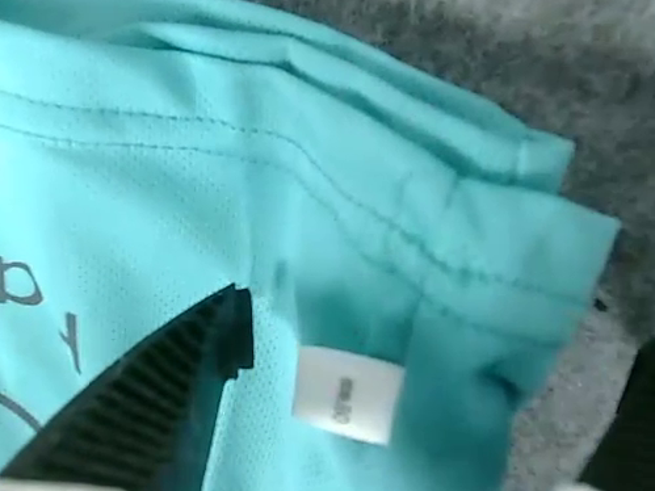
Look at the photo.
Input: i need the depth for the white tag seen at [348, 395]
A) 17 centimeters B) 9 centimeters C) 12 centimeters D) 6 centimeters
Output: C
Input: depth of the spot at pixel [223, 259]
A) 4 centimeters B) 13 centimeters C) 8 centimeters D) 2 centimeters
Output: B
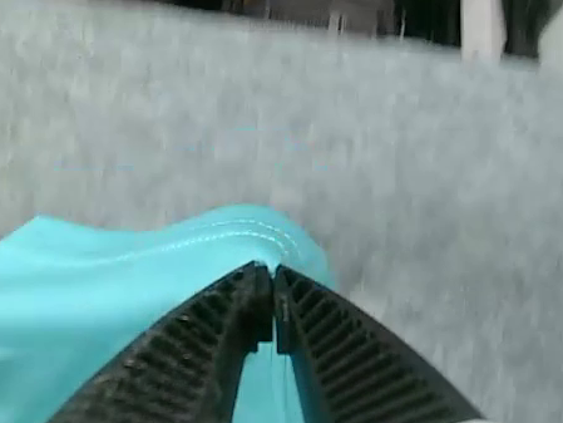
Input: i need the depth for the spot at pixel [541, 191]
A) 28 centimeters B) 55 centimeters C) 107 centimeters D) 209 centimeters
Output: A
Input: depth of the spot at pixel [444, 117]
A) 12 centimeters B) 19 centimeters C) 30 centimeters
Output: C
